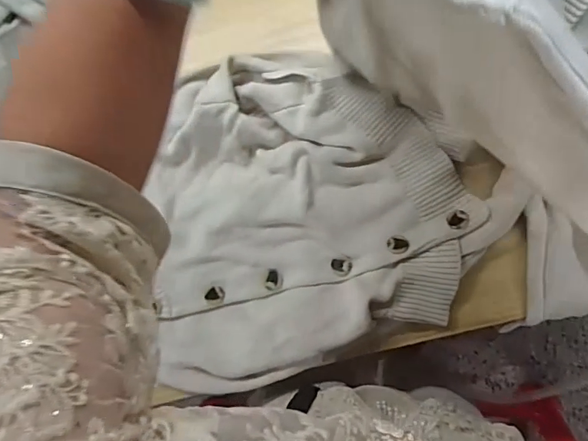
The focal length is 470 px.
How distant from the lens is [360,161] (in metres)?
0.59

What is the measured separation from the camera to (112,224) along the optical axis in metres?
0.25

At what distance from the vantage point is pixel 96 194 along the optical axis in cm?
25.1

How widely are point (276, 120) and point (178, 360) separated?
34.2 centimetres

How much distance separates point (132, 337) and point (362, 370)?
945 mm

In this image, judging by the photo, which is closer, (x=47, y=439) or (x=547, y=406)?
(x=47, y=439)

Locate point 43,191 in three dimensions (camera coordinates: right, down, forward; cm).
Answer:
(-12.1, -1.4, 23.5)

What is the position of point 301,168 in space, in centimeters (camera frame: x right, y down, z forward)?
(1.0, -6.7, 60.0)

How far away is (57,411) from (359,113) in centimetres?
48.3

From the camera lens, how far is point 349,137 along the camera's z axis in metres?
0.59

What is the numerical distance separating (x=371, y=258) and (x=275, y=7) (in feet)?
1.35

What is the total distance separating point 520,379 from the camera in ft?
3.96

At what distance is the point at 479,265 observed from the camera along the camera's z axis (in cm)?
58.7

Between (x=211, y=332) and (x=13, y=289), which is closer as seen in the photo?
(x=13, y=289)

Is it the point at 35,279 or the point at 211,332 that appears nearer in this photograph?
the point at 35,279

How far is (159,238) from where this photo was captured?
1.039 ft

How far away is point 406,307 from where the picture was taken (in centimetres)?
57.2

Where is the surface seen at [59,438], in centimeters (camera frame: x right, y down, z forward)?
(-9.5, 8.9, 19.7)

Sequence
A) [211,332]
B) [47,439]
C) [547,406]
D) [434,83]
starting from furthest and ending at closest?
[547,406] > [211,332] > [434,83] > [47,439]

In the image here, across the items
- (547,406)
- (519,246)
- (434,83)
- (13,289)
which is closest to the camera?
(13,289)

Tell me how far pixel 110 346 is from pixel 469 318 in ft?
1.56

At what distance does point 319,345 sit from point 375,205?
0.631 feet

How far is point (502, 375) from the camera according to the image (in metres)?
1.22
